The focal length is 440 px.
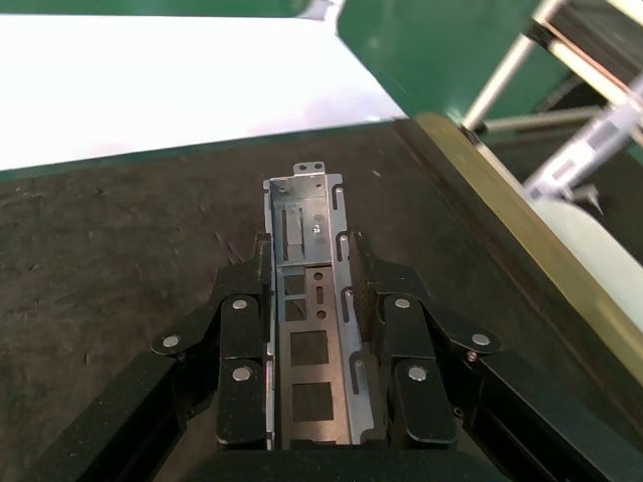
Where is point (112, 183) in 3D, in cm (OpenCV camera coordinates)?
(-12.7, -3.5, 25.4)

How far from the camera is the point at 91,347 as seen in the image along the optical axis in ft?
0.64

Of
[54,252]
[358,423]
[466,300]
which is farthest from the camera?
[466,300]

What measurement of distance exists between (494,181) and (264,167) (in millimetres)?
187

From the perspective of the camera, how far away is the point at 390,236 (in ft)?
0.99

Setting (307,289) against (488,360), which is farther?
(307,289)

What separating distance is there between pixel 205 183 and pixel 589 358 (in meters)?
0.27

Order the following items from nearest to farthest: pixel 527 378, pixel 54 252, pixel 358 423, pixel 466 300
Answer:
pixel 527 378, pixel 358 423, pixel 54 252, pixel 466 300

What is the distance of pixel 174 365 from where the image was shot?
0.315 ft

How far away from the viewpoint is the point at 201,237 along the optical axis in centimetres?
25.1

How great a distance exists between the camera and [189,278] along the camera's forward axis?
233 mm

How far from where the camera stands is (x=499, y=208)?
0.34 m

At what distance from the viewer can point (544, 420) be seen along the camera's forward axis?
8.5cm

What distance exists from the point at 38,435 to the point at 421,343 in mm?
165

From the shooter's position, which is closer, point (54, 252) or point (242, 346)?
point (242, 346)

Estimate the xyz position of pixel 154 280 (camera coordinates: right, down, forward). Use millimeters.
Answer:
(-89, 21, 226)

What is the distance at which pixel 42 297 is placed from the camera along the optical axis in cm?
20.2

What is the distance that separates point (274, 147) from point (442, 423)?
10.33 inches

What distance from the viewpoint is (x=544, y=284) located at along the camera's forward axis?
318 millimetres

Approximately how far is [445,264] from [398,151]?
0.11m

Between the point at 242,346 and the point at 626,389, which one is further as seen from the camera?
the point at 626,389

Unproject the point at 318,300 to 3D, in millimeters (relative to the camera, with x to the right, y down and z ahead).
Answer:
(-1, 21, 151)
